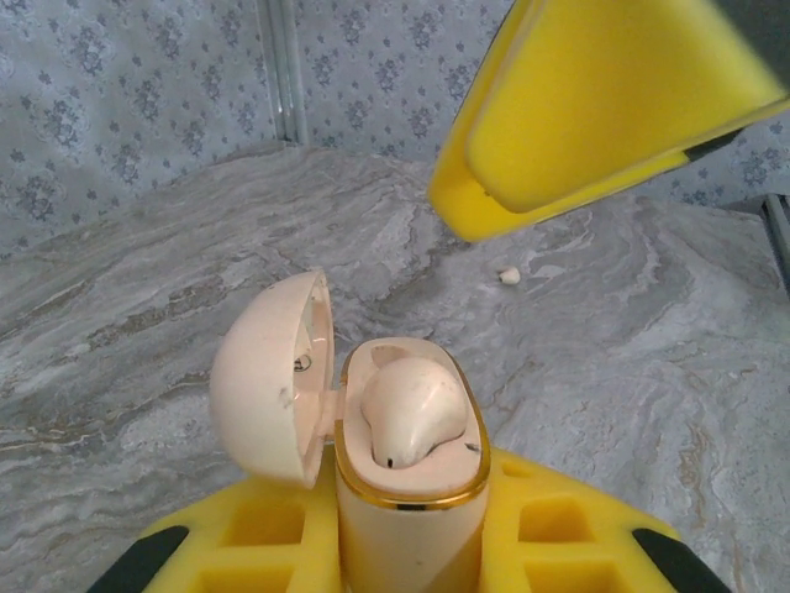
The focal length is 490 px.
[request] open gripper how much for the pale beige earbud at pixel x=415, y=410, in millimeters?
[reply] The pale beige earbud at pixel x=415, y=410 is roughly 15 millimeters across.
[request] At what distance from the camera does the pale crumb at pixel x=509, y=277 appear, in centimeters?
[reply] In this image, the depth of the pale crumb at pixel x=509, y=277 is roughly 44.8 centimeters.
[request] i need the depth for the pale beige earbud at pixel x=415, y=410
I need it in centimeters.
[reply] From the viewpoint of this photo, the pale beige earbud at pixel x=415, y=410 is 6.6 centimeters away.
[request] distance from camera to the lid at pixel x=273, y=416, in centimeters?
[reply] The estimated depth of the lid at pixel x=273, y=416 from the camera is 6.4 centimeters.
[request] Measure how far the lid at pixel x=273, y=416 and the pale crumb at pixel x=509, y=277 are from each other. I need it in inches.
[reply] Between the lid at pixel x=273, y=416 and the pale crumb at pixel x=509, y=277, the distance is 15.9 inches.
